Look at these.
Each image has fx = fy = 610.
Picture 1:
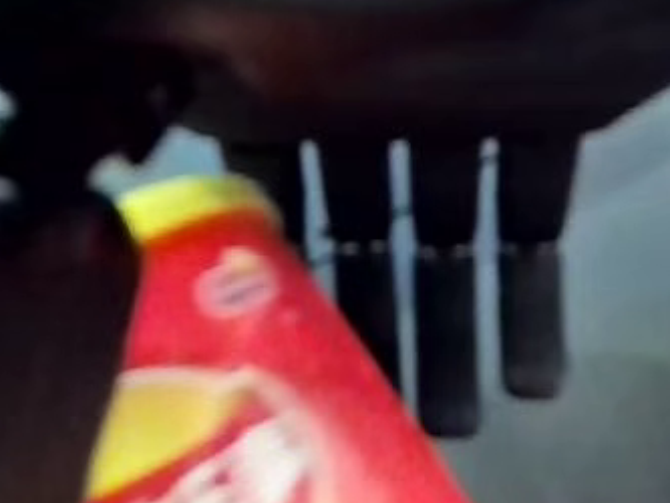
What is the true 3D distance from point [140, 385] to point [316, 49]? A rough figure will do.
2 in.
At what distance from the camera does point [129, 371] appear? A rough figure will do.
4 in.
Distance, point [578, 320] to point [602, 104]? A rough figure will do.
7 in.
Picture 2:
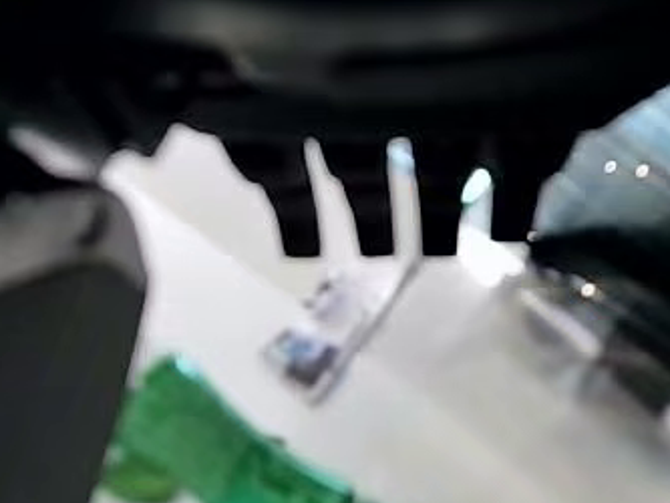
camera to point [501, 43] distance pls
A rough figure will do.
2 in.
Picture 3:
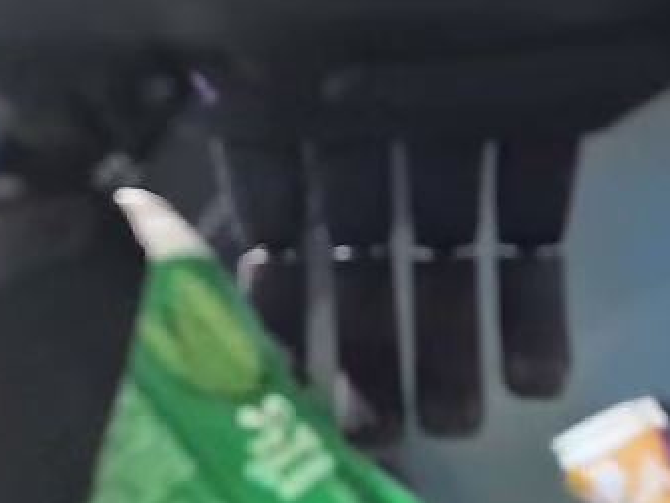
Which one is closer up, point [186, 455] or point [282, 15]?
Point [282, 15].
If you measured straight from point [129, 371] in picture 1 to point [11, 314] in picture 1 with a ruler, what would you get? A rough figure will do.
1 in.
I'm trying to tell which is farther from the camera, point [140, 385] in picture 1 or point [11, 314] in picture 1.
Point [140, 385] in picture 1.
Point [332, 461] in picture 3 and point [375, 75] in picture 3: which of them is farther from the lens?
Point [332, 461] in picture 3.
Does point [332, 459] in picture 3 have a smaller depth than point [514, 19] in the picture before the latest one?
No.
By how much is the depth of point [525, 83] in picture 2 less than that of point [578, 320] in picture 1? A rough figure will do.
7 in.
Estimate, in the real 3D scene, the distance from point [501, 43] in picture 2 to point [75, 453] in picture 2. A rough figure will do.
3 in.
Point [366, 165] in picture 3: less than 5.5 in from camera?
Yes.
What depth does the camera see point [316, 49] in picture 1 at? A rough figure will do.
2 in.
